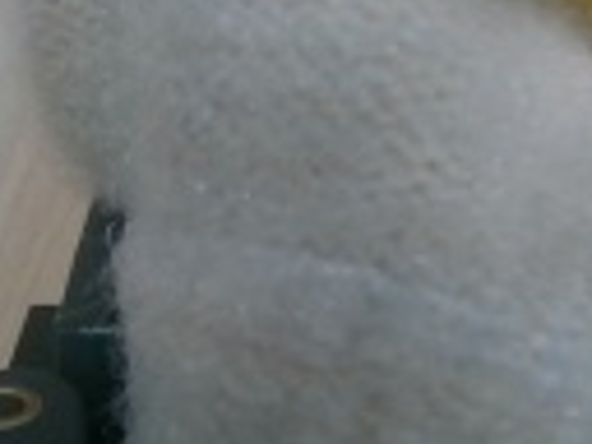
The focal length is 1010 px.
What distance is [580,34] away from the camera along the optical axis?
0.243ft

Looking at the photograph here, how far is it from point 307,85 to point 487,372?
0.023m

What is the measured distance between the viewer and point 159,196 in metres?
0.074

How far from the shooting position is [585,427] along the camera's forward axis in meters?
0.069

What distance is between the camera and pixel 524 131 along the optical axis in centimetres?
7.1

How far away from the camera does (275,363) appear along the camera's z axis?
69 mm

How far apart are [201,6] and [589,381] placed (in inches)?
1.49

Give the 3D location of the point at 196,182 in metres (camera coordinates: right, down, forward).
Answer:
(-0.007, -0.003, 0.073)

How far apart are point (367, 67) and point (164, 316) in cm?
2.3

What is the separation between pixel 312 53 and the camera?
70mm

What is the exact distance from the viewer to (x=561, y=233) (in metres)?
0.071

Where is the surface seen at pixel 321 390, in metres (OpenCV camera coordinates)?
(0.002, 0.011, 0.068)

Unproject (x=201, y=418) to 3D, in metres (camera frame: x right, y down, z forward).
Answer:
(-0.007, 0.014, 0.071)

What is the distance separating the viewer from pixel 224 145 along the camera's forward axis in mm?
72

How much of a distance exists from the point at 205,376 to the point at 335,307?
1.1cm

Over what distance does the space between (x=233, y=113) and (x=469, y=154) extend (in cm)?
1.7

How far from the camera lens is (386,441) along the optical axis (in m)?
0.067
